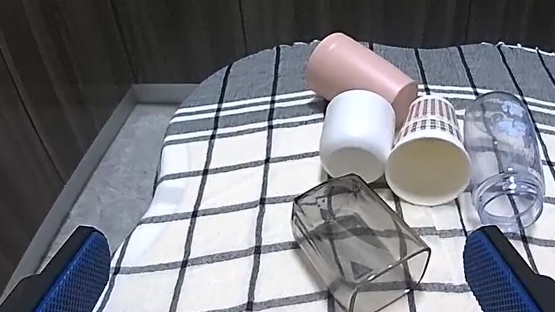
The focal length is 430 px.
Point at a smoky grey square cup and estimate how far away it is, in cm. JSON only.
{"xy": [358, 252], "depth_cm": 26.5}
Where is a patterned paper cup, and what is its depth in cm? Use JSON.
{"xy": [430, 154], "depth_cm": 33.6}
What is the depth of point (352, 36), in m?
1.10
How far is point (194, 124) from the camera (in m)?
0.48
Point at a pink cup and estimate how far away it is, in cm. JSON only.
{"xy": [355, 71], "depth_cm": 43.3}
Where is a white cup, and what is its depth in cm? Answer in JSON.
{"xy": [356, 137], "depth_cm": 35.3}
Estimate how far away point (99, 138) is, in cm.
111.5
